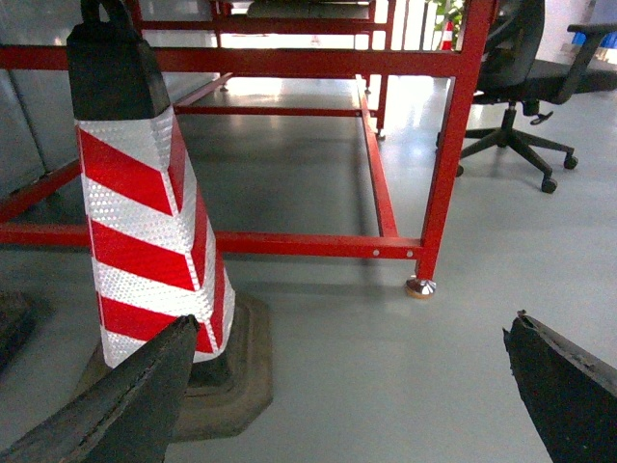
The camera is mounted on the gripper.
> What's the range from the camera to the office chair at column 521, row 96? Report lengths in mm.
About 1464 mm.
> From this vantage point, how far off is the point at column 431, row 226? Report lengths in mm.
About 890 mm.
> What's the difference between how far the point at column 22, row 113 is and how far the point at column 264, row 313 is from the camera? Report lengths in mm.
About 414 mm.
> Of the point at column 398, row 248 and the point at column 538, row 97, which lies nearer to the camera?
The point at column 398, row 248.
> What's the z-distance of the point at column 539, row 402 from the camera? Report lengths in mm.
About 86 mm.
